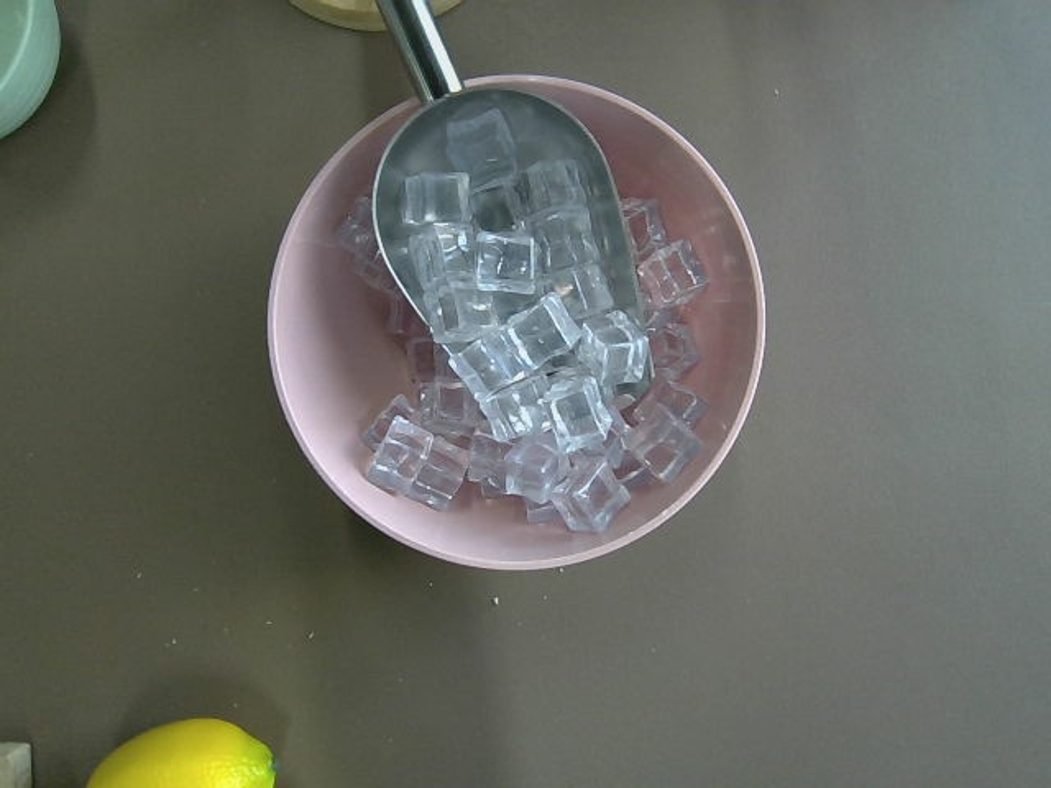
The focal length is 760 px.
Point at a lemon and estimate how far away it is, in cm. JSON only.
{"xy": [188, 754], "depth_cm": 35.4}
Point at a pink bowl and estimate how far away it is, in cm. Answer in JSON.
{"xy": [337, 365], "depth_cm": 34.6}
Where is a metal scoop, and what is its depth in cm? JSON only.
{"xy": [546, 132], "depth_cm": 30.7}
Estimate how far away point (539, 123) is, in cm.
30.6
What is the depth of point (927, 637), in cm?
38.7
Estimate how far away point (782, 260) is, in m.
0.400
